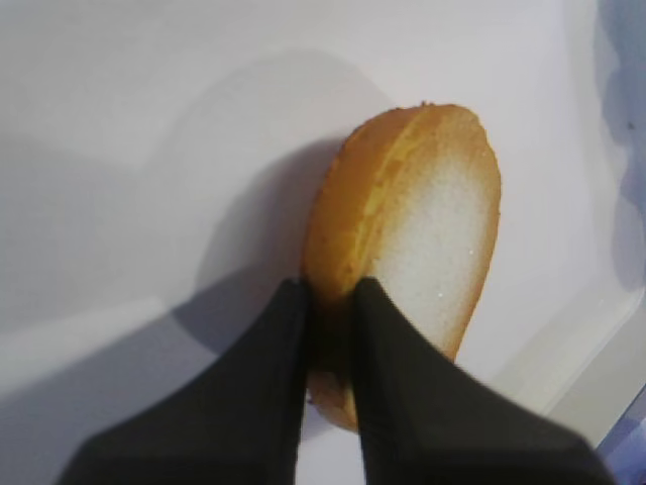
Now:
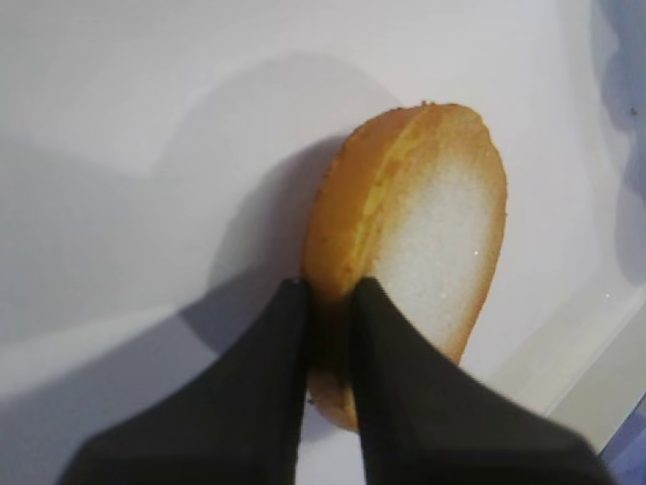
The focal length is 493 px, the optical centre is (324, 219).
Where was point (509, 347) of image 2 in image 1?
[512, 347]
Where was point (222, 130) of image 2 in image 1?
[258, 140]
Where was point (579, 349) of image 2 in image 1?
[577, 351]
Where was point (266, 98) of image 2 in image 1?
[298, 110]
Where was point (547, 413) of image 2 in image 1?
[546, 412]
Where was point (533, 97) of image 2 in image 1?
[539, 111]
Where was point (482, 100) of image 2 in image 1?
[493, 113]
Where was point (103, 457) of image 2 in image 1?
on the gripper
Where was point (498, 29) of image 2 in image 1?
[508, 47]
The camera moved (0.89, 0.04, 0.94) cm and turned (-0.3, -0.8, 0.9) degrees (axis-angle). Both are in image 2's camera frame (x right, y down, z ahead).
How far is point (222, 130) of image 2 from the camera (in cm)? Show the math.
Match in image 1: (258, 140)
Lens distortion: small
Without the rotation = (258, 140) rotated by (0.3, 0.8, -0.9) degrees = (264, 138)
Disparity in x = 264 − 222 = 42 px
Pixels from centre = 264 − 324 = -60 px
Depth = (focal length × move right − pixels from centre × move ahead) ÷ disparity = (493 × 0.89 − (-60) × 0.94) ÷ 42 = (438.77 − (-56.4)) ÷ 42 = 495.17 ÷ 42 = 11.8 cm
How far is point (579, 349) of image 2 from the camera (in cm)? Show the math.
Match in image 1: (577, 351)
Lens distortion: small
Without the rotation = (577, 351) rotated by (0.3, 0.8, -0.9) degrees = (587, 345)
Disparity in x = 587 − 579 = 8 px, too small to triangulate
Depth ≈ 24.7 cm
